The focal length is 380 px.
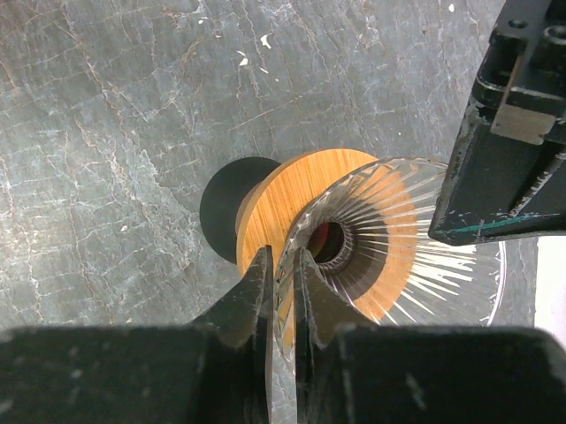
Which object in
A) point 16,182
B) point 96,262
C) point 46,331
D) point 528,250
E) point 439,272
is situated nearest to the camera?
point 46,331

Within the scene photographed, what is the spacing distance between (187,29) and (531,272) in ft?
1.597

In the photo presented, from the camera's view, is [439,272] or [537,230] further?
[439,272]

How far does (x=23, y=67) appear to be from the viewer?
0.249 meters

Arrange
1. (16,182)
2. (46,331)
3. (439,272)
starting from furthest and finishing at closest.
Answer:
(16,182)
(439,272)
(46,331)

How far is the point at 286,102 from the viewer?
321 mm

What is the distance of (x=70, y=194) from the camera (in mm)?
270

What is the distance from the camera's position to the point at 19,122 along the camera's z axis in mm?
253

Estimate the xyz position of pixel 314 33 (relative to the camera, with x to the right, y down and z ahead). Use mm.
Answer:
(27, -151, 322)

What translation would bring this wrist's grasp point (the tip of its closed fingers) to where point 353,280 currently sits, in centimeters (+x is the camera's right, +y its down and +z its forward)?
(3.5, 1.7, 4.0)

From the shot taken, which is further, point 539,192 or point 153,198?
point 153,198

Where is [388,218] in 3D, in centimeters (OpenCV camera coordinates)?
(5.1, 0.3, 18.4)

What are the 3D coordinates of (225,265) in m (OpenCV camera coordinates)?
(-0.048, 0.045, 0.323)

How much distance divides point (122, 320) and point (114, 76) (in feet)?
0.596

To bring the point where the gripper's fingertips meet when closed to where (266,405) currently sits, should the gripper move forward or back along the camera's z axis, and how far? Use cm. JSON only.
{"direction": "back", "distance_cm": 8.9}

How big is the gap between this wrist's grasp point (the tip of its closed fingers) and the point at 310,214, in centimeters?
2.6

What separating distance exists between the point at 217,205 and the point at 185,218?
29 mm

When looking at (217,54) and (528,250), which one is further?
(528,250)

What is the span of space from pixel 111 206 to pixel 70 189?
2.9cm

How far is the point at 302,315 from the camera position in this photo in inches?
3.34

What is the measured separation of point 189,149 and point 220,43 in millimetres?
85

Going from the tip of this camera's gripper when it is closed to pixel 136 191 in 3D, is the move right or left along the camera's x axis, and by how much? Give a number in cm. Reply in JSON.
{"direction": "left", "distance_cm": 11.0}

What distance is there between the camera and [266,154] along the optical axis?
1.056ft

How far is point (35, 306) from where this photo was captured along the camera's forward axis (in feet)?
0.893

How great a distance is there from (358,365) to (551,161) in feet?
0.329

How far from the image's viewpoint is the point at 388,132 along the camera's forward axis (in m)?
0.365

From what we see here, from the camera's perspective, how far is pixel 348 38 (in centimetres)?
33.4
